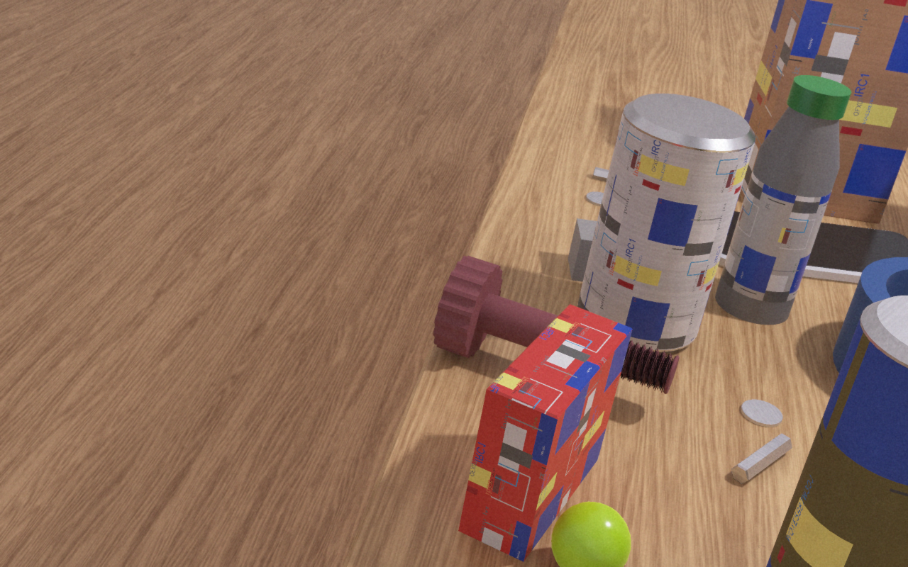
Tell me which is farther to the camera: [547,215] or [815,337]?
[547,215]

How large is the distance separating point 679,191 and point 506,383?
0.171 meters

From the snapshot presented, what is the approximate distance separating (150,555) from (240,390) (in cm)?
33.9

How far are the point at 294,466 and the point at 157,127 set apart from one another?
3.561ft

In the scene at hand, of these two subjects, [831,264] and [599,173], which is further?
[599,173]

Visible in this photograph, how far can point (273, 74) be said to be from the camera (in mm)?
2680

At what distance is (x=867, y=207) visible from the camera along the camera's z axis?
0.794 m

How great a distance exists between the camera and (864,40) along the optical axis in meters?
0.737

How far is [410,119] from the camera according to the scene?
2566mm

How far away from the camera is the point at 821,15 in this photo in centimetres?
73.0

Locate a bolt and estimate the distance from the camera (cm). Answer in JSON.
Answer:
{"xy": [518, 322], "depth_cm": 55.4}

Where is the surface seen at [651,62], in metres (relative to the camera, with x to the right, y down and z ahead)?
(0.179, -0.200, 1.046)

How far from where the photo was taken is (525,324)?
1.814ft

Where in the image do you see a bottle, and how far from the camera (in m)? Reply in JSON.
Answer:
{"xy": [784, 204], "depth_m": 0.614}

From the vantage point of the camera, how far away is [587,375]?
445 mm

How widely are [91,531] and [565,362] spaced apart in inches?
40.01

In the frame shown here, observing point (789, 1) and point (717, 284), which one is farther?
point (789, 1)

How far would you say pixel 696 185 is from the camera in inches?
21.72

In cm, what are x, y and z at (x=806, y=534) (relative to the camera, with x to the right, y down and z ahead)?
(12.7, 9.0, 41.5)
